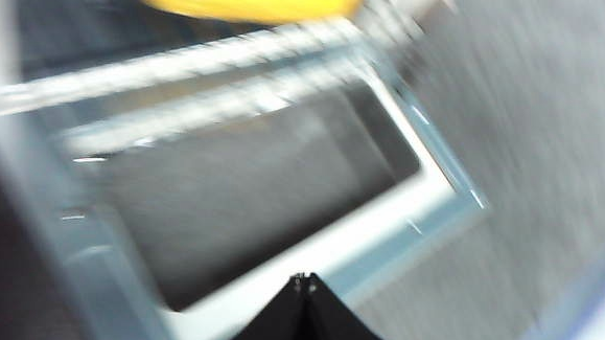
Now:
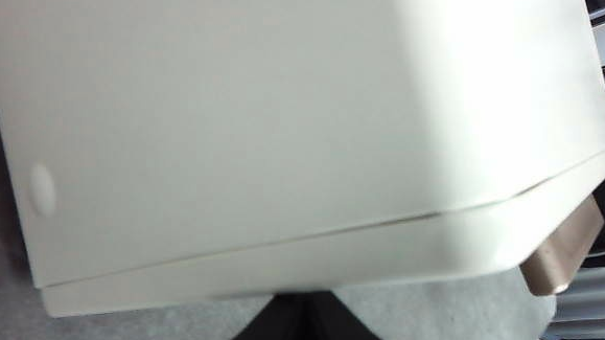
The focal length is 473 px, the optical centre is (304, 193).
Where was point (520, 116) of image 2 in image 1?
out of view
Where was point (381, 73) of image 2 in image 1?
out of view
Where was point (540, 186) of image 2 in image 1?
out of view
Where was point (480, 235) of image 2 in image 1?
out of view
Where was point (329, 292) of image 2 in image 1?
on the gripper
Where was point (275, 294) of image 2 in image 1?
on the gripper
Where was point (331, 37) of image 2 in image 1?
out of view
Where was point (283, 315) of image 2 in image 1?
on the gripper
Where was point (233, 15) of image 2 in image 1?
out of view
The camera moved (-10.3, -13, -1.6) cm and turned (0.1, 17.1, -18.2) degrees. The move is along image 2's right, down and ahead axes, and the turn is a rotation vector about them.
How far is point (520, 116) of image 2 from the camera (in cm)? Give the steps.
Match in image 1: out of view, so can't triangulate
Estimated depth ≈ 10.3 cm
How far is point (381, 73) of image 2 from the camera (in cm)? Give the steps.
Match in image 1: out of view, so can't triangulate
Estimated depth ≈ 8.8 cm
